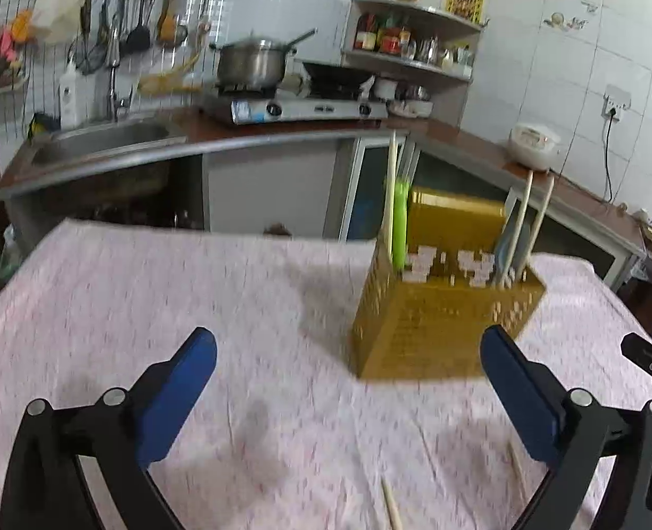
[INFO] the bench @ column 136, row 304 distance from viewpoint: 31.6 centimeters
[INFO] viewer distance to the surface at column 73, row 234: 38.1 centimeters
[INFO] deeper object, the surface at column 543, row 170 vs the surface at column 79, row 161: The surface at column 543, row 170
